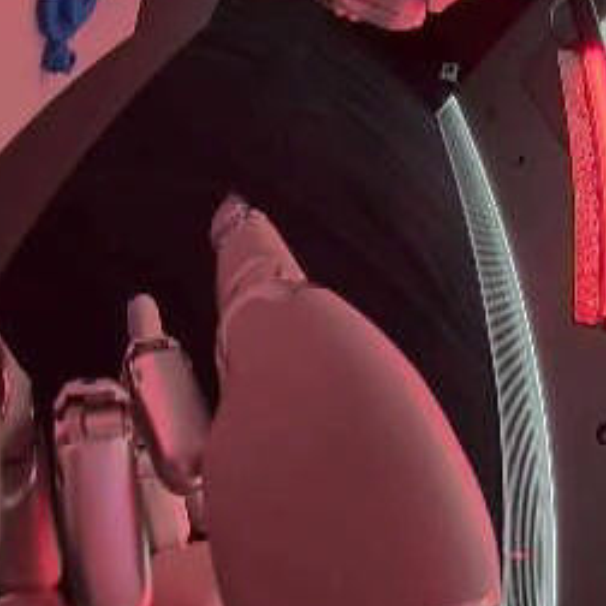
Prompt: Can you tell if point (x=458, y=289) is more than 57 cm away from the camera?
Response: yes

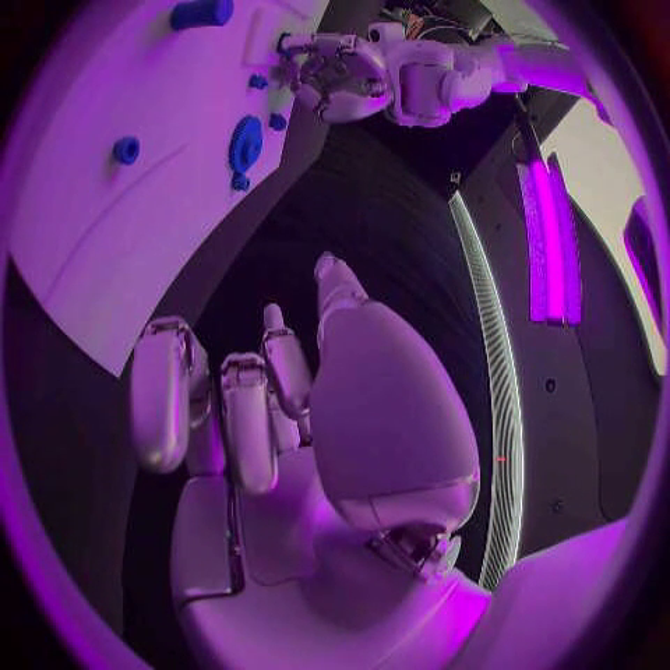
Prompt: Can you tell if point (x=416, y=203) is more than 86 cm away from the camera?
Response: yes

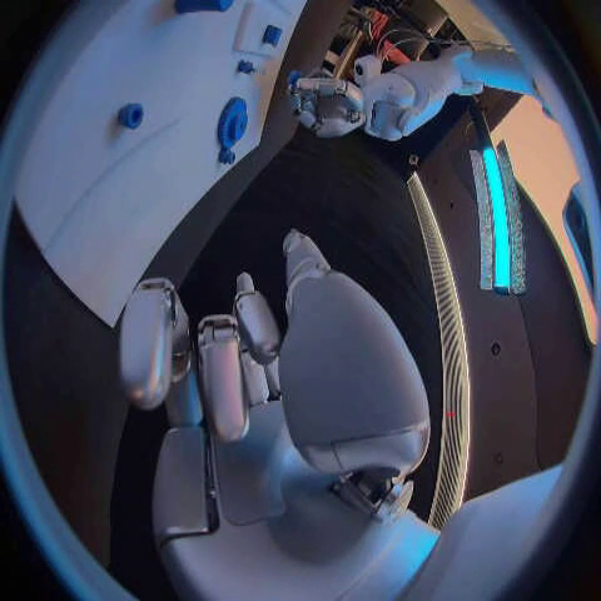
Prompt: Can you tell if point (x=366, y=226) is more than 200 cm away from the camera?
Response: no

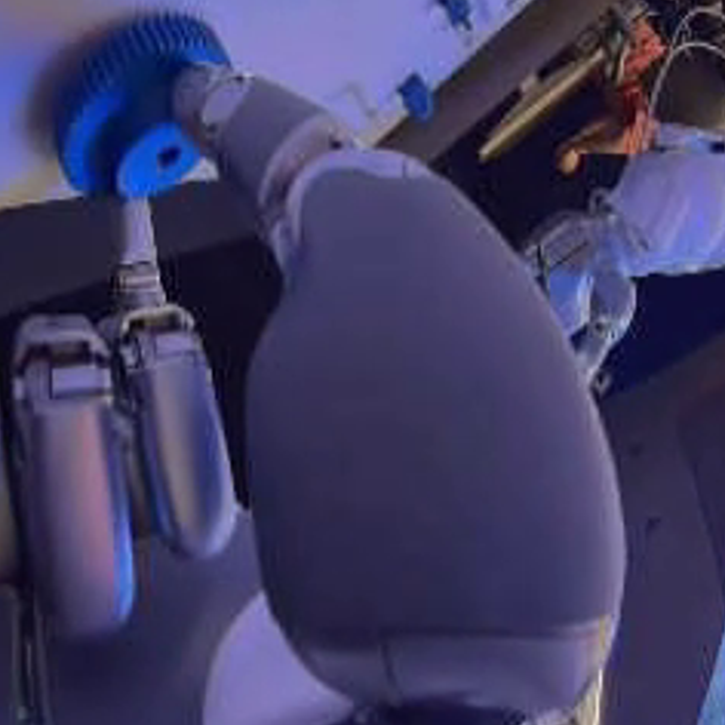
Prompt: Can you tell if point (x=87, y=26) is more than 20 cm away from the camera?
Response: no

